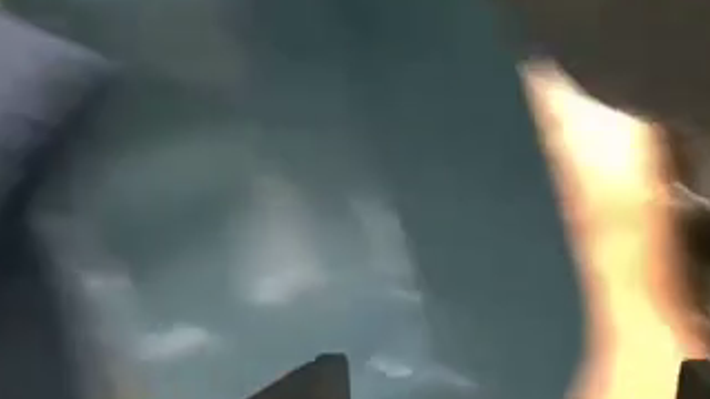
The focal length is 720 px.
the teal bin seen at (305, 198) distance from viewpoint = 37.4 cm.
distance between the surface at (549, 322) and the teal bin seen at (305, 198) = 13.8 cm.
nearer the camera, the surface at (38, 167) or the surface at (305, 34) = The surface at (38, 167).
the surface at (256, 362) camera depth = 34.9 cm.
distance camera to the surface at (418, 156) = 35.7 cm.
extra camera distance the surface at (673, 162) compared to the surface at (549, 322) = 24.0 cm.
